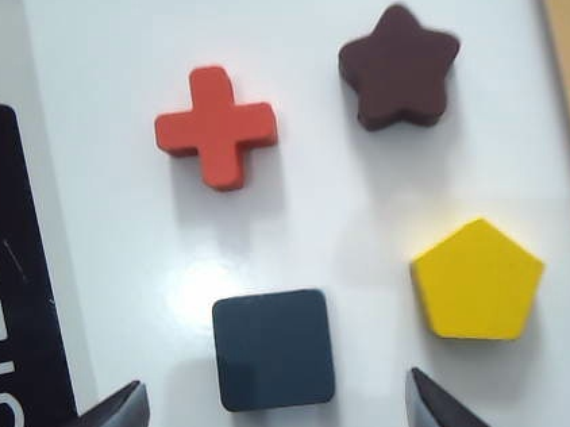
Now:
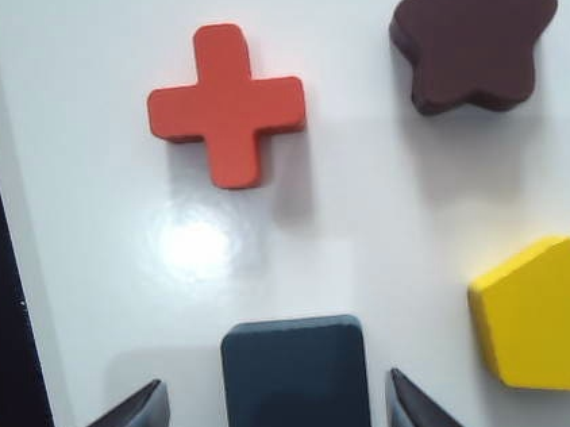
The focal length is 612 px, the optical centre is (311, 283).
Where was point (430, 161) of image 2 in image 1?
[375, 165]
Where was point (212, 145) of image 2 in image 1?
[204, 154]
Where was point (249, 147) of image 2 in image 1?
[232, 156]
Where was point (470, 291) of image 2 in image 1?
[410, 264]
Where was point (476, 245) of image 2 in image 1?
[414, 230]
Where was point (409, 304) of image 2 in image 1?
[364, 279]
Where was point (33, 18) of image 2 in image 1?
[67, 67]
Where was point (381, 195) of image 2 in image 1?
[338, 193]
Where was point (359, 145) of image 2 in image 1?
[320, 155]
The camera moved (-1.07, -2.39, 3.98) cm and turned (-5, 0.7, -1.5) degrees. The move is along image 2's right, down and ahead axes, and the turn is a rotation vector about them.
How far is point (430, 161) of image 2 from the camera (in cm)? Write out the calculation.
In image 1: (375, 165)
Lens distortion: small
Without the rotation = (375, 165) rotated by (5, -0.7, 1.5) degrees = (373, 110)
Shift in x = 373 - 430 = -57 px
Pixels from centre = 373 - 311 = 62 px
Depth = (focal length * move right - pixels from centre * move ahead) / shift = (612 * (-1.07) - 62 * 3.98) / (-57) = (-654.84 - 246.76) / (-57) = -901.6 / (-57) = 15.8 cm
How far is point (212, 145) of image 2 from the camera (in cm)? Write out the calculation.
In image 1: (204, 154)
Lens distortion: small
Without the rotation = (204, 154) rotated by (5, -0.7, 1.5) degrees = (198, 94)
Shift in y = 94 - 145 = -51 px
Pixels from centre = 94 - 283 = -189 px
Depth = (focal length * move down - pixels from centre * move ahead) / shift = (612 * (-2.39) - (-189) * 3.98) / (-51) = (-1462.68 - (-752.22)) / (-51) = -710.46 / (-51) = 13.9 cm
